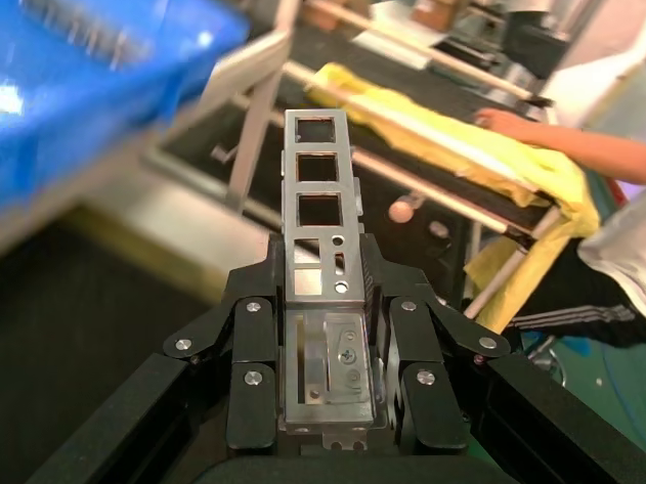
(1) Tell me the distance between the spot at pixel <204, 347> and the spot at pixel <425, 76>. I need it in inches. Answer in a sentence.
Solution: It's about 63.8in.
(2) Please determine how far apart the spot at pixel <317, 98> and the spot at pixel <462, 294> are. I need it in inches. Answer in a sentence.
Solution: The distance is about 28.0in.
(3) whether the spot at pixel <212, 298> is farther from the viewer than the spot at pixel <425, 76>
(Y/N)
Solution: N
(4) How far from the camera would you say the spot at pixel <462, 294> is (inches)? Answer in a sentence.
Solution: It's roughly 52.6in from the lens.
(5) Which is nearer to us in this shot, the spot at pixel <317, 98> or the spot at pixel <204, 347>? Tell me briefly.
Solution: Should be the spot at pixel <204, 347>.
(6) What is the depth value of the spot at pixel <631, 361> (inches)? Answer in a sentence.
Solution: It's 96.1in away.
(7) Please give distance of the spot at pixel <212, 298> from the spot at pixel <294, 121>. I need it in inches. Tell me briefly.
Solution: Roughly 12.4in in a straight line.
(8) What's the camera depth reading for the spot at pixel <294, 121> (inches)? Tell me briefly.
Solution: Maybe 7.8in.
